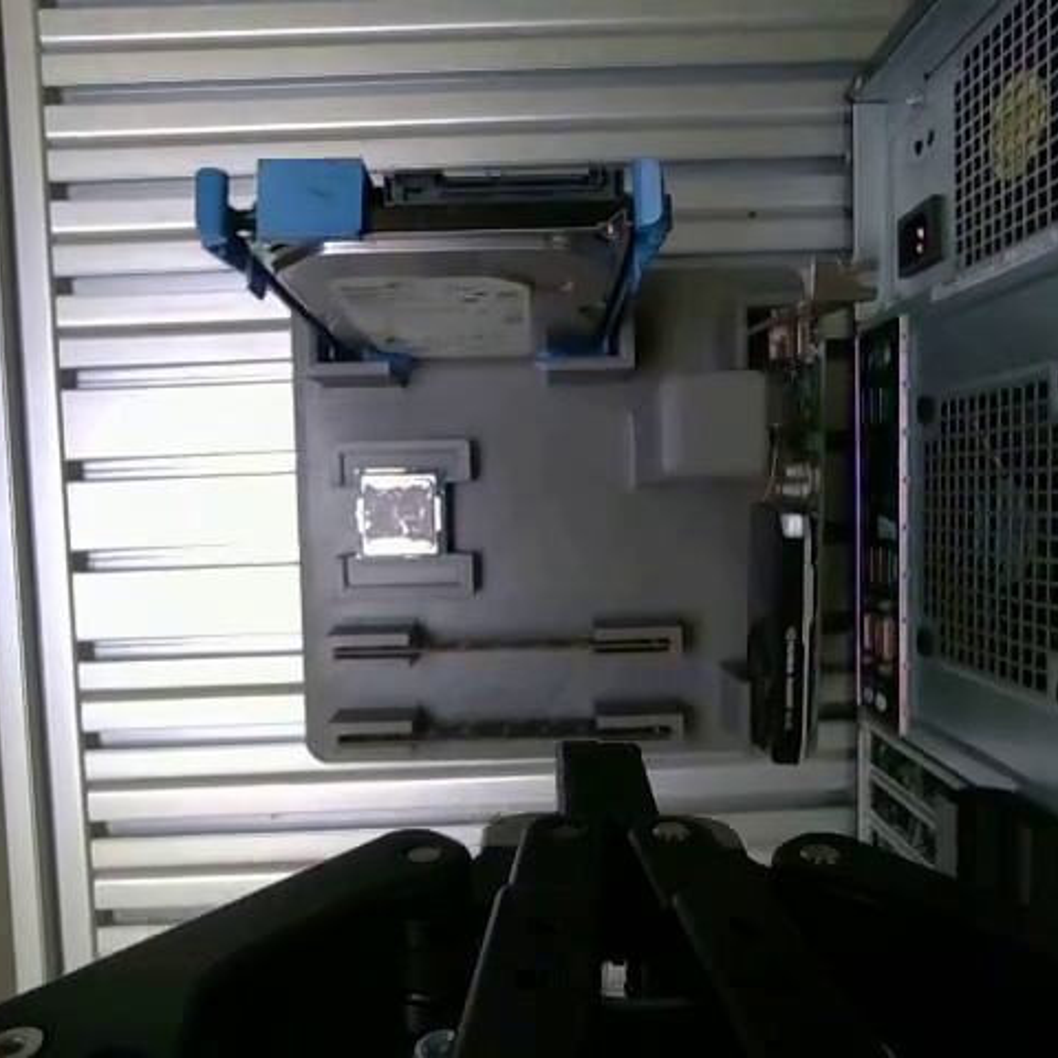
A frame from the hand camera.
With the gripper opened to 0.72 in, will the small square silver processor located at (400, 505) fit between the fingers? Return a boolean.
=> False
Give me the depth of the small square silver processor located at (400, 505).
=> 355 mm
